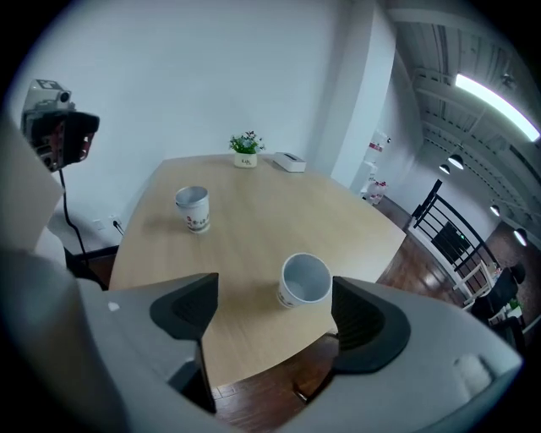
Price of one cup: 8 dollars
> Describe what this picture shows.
A gripper reaches over a light wooden table holding two white cups, a small potted plant and a white object, with a railing and hanging lamps off to the right.
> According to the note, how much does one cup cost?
One cup costs 8 dollars.
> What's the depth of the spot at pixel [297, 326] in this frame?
roughly 0.180 m
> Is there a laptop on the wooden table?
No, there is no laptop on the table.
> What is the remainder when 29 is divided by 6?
The remainder is 5.
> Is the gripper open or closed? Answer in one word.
Open
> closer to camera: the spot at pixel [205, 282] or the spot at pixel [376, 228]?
the spot at pixel [205, 282]
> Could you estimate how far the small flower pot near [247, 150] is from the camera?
roughly 0.584 m
